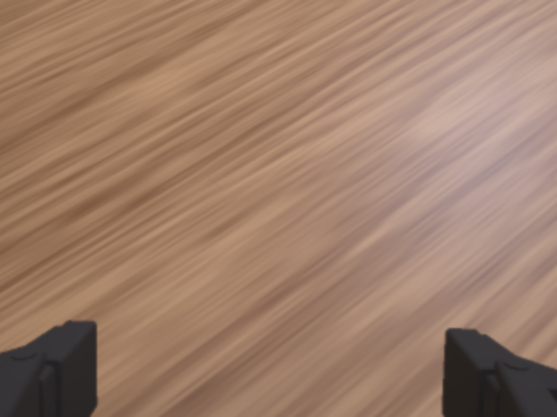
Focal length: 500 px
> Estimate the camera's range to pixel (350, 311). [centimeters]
16.7
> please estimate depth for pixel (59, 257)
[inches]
7.4
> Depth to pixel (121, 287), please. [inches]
7.1
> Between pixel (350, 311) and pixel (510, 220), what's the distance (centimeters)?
6.6
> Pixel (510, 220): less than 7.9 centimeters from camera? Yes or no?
no
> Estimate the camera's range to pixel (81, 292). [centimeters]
18.0
